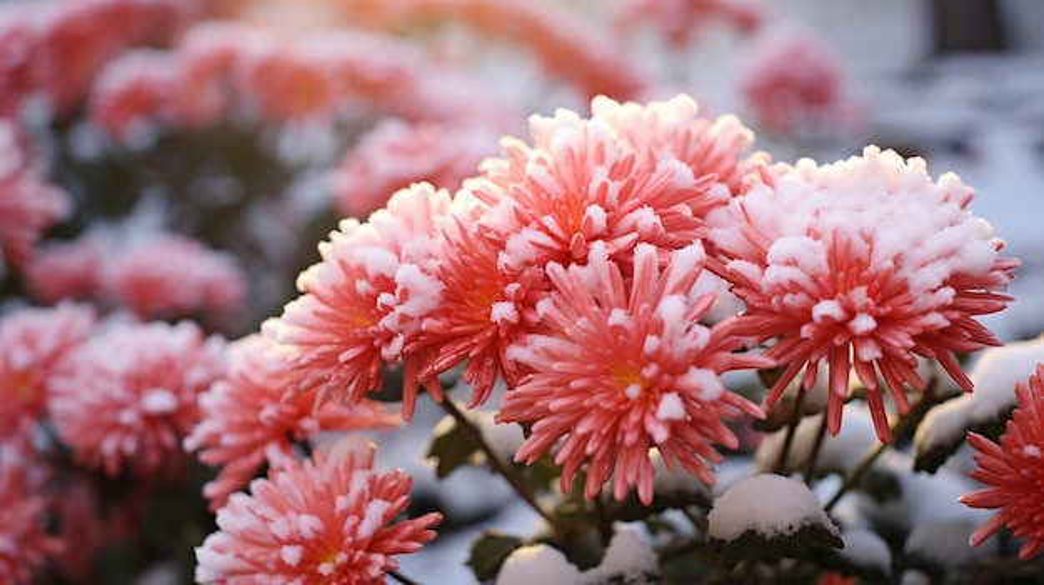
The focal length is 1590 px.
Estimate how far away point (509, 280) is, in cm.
29.9
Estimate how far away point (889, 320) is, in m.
0.283
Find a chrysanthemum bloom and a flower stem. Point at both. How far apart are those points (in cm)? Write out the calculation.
Chrysanthemum bloom: at (861, 274), depth ≈ 28.5 cm
Flower stem: at (496, 460), depth ≈ 36.6 cm
Gap across the image ≈ 7.9 cm
Depth gap = 36.6 − 28.5 = 8.1 cm
Total distance = √(gap across the image² + depth gap²) = √(7.9² + 8.1²) = 11.3 cm
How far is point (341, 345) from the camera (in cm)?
31.5
